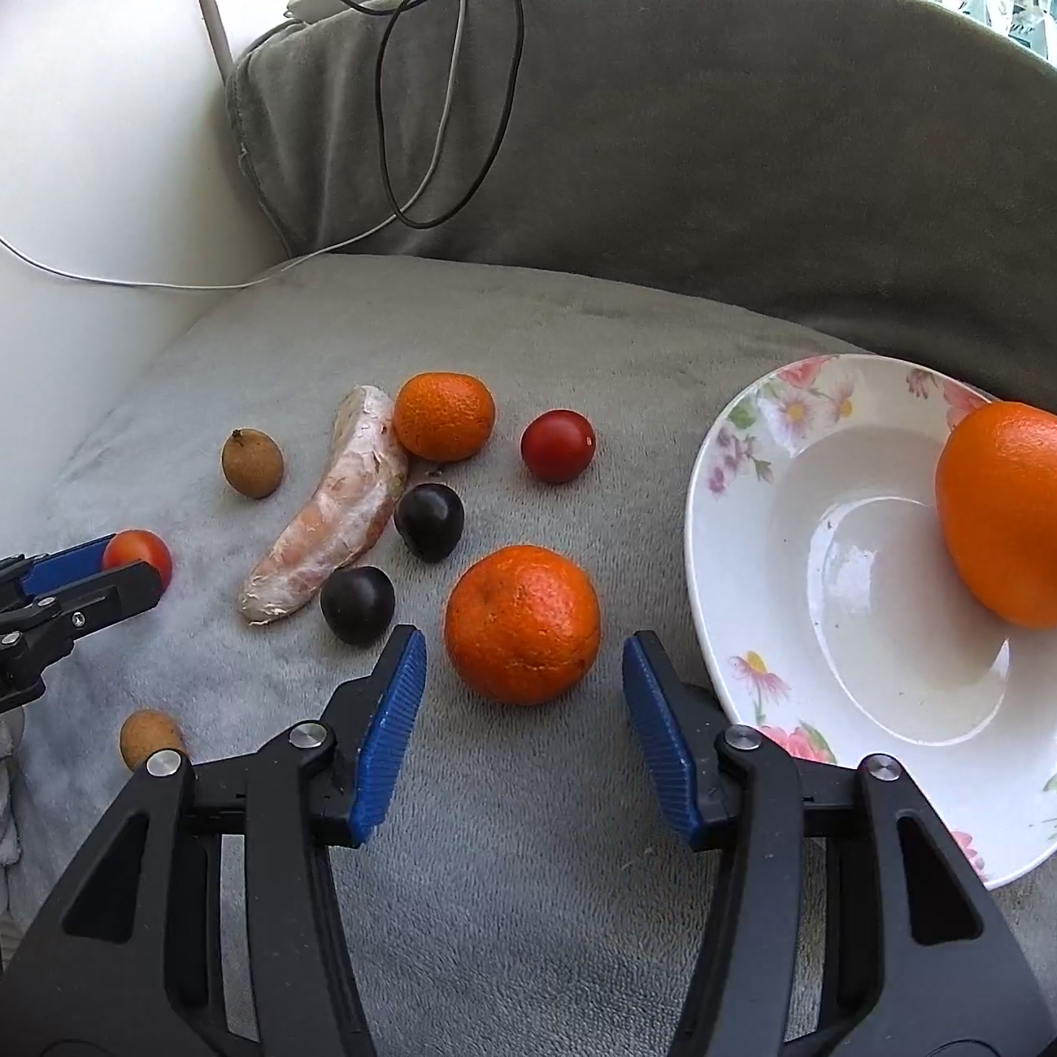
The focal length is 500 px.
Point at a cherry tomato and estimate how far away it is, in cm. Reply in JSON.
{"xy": [558, 445], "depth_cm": 16.3}
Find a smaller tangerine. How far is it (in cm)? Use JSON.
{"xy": [445, 417], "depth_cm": 16.9}
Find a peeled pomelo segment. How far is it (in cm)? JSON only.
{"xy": [337, 505], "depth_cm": 16.0}
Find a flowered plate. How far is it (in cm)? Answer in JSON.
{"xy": [760, 456], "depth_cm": 14.0}
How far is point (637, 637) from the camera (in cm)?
10.9
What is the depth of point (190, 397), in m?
0.254
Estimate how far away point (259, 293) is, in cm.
32.2
